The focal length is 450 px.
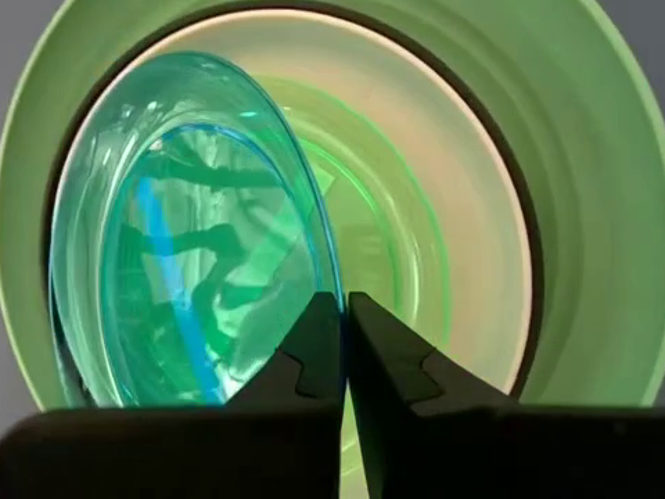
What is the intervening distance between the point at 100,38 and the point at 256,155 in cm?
8.5

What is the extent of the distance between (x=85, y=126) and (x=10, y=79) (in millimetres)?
95

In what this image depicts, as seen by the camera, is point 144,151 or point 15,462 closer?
point 15,462

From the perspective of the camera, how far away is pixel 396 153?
0.159 m

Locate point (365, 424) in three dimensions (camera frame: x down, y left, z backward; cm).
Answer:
(3.4, -0.6, -8.8)

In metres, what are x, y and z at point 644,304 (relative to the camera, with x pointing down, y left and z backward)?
(0.015, -0.085, -0.129)

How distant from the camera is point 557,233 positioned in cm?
14.8

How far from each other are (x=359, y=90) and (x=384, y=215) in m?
0.044

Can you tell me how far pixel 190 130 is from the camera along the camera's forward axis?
160 millimetres

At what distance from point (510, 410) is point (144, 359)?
165 mm

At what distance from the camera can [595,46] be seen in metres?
0.124

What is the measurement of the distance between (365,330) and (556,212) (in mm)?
92

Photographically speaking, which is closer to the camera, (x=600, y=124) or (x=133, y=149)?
(x=600, y=124)

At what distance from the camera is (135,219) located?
17.2cm

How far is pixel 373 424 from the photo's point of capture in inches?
3.24

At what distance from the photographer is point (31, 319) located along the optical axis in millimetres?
185

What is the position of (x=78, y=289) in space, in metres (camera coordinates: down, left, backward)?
(0.017, 0.108, -0.181)

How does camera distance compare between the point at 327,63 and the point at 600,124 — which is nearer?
the point at 600,124

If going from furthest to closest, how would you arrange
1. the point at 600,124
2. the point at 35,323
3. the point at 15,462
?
the point at 35,323
the point at 600,124
the point at 15,462

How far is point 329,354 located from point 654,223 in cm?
10.3

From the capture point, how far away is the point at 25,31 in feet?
0.701

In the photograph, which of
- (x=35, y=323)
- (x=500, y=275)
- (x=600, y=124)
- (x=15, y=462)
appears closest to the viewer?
(x=15, y=462)

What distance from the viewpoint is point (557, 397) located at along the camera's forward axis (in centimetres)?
15.0
